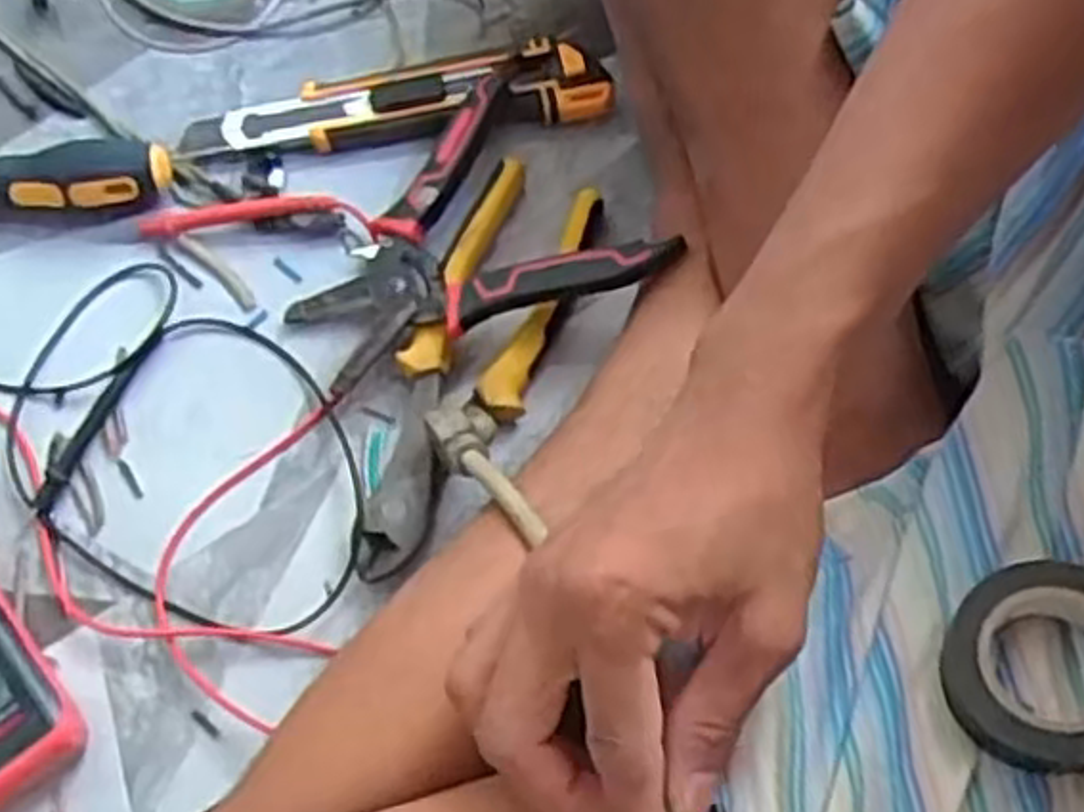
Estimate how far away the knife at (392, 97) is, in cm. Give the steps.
Edge pixels: (189, 127), (610, 73)
Real size parallel to the image plane ≈ 19.8 cm
Size in the image = √((610 - 189)² + (127 - 73)²) = 424 px
Focal length ≈ 1230 px
Distance = focal length × real size / size in the image = 1230 × 19.8 / 424 = 57.4 cm
